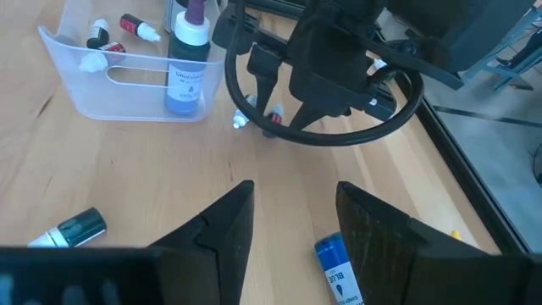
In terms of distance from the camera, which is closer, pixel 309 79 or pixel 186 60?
pixel 309 79

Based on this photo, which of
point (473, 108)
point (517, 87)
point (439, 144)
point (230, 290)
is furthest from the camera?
point (517, 87)

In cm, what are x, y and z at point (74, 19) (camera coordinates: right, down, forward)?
(-19.2, -13.0, 26.2)

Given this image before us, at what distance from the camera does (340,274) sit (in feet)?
0.676

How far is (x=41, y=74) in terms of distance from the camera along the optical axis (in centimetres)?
25.8

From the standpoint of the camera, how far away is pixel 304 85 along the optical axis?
18.1 centimetres

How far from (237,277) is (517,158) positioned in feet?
10.346

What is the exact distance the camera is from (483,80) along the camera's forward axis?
318.0cm

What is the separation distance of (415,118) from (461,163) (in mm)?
99

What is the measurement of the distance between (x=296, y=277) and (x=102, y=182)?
17.5 cm

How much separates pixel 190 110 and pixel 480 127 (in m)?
3.013

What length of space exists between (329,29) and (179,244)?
19.0cm

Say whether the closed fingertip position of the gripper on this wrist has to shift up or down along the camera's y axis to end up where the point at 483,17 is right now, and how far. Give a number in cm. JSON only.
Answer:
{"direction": "up", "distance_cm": 8.9}

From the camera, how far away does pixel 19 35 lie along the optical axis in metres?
0.278

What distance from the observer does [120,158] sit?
0.767 ft

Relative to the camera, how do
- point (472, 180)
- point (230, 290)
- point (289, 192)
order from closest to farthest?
1. point (230, 290)
2. point (289, 192)
3. point (472, 180)

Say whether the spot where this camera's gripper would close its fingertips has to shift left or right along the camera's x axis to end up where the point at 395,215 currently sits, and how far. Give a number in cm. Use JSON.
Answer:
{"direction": "right", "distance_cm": 2.4}

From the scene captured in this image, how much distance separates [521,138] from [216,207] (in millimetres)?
3532

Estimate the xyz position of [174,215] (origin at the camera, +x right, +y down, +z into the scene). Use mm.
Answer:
(-79, 51, 219)

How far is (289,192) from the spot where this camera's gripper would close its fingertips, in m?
0.162

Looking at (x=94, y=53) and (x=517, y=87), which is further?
(x=517, y=87)

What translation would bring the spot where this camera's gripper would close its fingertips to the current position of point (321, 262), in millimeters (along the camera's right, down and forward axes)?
(30, 71, 112)

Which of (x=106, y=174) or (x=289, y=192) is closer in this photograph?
(x=106, y=174)

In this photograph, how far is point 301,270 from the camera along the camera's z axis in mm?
226

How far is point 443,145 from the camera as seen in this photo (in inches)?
15.72

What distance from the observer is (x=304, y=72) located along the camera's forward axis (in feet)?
0.581

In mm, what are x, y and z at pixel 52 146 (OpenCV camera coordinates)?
(-179, -5, 220)
